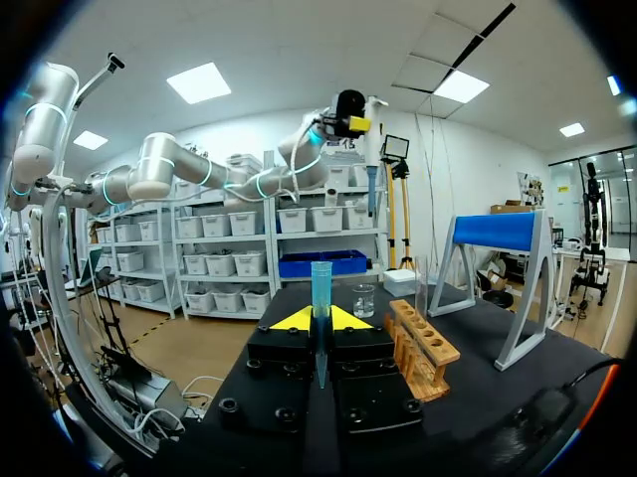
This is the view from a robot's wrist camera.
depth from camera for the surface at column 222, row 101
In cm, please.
204.4 cm

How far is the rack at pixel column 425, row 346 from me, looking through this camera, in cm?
24.4 cm

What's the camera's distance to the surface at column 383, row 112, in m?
2.547 m

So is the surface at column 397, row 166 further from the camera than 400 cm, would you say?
nope

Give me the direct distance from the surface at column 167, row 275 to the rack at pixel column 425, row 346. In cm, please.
282.6 cm

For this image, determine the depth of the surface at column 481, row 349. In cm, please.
27.9 cm

